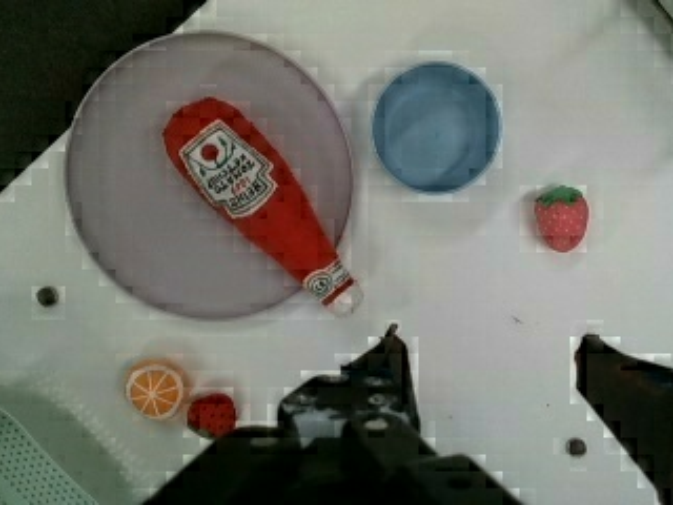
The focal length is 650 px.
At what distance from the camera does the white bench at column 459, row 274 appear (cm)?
56.8 cm

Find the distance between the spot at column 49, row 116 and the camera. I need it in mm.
1119 mm

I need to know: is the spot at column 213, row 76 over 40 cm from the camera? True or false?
True

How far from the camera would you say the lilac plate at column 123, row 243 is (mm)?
563 mm

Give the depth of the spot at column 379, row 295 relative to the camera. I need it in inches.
22.4 in

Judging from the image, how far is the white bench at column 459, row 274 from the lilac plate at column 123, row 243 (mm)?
291 mm

